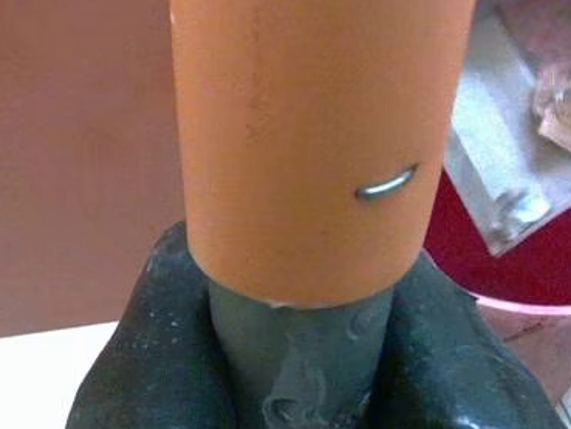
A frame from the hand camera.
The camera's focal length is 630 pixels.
What's the depth of the spot at 556,62 in this frame?
a) 125.0 centimeters
b) 35.5 centimeters
c) 66.6 centimeters
c)
Quick check: how far is the spot at 398,412 from the spot at 246,341?
1.7 centimeters
What is the Euclidean distance between the spot at 556,62 and the spot at 153,327?
a) 68.6 centimeters
b) 33.4 centimeters
c) 98.3 centimeters
d) 47.8 centimeters
a)
What's the z-distance of the spot at 153,327 from the camera?
a) 6.5 centimeters
b) 35.8 centimeters
c) 20.2 centimeters
d) 11.4 centimeters
a)
How far does the spot at 274,406 sit from the spot at 440,381?
1.8 centimeters
Find the distance between the spot at 398,412 and the camera.
a) 6.6 centimeters
b) 1.3 centimeters
c) 2.2 centimeters
d) 3.9 centimeters
a)
